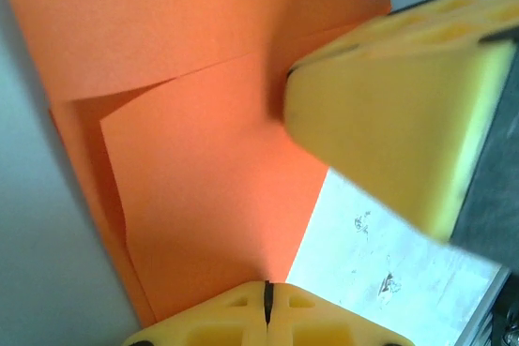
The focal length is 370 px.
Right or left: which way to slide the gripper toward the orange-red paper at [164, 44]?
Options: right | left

left

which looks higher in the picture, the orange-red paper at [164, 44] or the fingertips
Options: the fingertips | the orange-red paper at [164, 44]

the orange-red paper at [164, 44]

